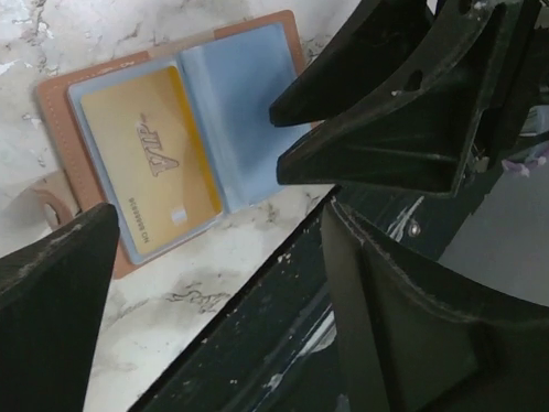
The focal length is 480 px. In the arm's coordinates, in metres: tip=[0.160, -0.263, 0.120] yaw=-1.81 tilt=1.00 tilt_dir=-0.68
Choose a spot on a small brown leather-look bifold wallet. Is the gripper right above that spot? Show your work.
Small brown leather-look bifold wallet: at (170, 144)
Where the gripper would land: (111, 190)
Gap right in the image: about 0.031 m
Gap up in the image: about 0.022 m
Image right, in the arm's axes = (cos(yaw), sin(yaw)) = (cos(-1.81), sin(-1.81)) = (-0.237, -0.972)
Image up, in the arm's axes = (-sin(yaw), cos(yaw)) = (0.972, -0.237)
Move = gap right * image right + gap up * image up = 0.031 * (-0.237, -0.972) + 0.022 * (0.972, -0.237) = (0.014, -0.035) m
New position = tip + move = (0.160, -0.263) + (0.014, -0.035) = (0.174, -0.298) m
Length of the move = sqrt(0.014^2 + (-0.035)^2) = 0.038 m
Lined up (within 0.02 m)? 0.038 >= 0.02, so no
